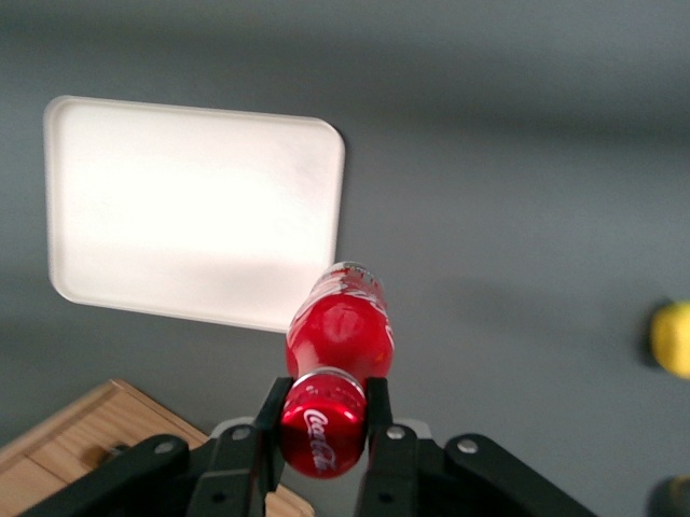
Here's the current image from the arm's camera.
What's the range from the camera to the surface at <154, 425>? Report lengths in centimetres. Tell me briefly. Close to 55 cm.
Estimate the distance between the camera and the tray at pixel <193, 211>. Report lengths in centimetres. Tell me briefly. Around 52 cm.
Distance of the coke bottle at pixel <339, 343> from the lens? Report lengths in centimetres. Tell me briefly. Its depth is about 17 cm.
